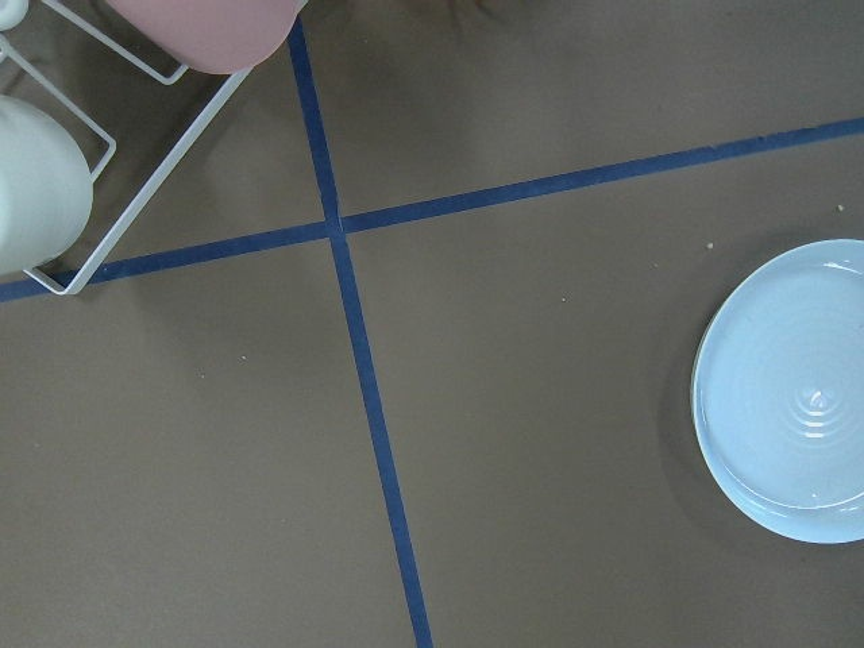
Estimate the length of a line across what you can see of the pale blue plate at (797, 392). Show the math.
Real span ≈ 16.9 cm
Opposite edges: (776, 257), (776, 532)
Span in the image = 532 − 257 = 275 px
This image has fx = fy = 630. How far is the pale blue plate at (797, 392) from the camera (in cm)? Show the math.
Distance = focal length × real span / span in the image = 630 × 16.9 / 275 = 38.7 cm
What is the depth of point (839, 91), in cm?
38.6
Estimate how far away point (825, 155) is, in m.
0.389
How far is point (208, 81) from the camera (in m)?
0.344
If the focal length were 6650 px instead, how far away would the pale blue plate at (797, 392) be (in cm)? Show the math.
Distance = focal length × real span / span in the image = 6650 × 16.9 / 275 = 408.7 cm
